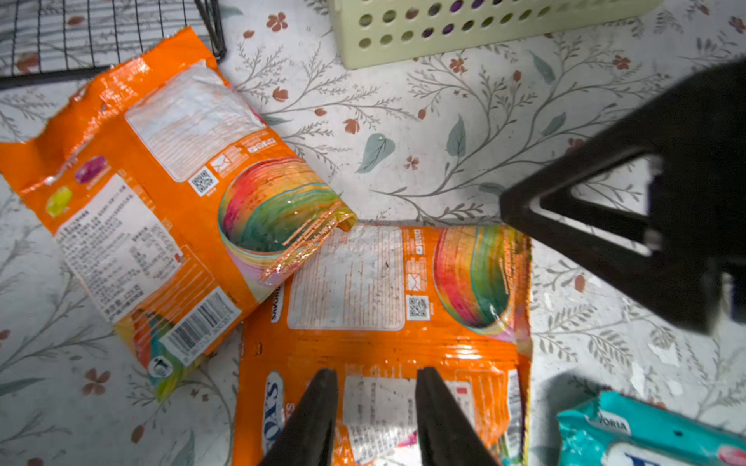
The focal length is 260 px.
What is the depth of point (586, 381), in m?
0.158
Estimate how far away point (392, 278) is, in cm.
14.0
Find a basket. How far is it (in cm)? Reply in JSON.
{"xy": [384, 31], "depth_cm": 16.8}
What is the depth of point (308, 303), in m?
0.139
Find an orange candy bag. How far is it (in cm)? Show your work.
Pixel: (185, 211)
Edge pixels: (72, 97), (256, 306)
Apparent span = √((256 − 72)² + (306 − 97)²) = 278 px
Actual span ≈ 15.4 cm
Depth = focal length × actual span ÷ apparent span = 260 × 15.4 ÷ 278 = 14.4 cm
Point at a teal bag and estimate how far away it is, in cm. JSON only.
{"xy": [615, 431], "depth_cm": 14.3}
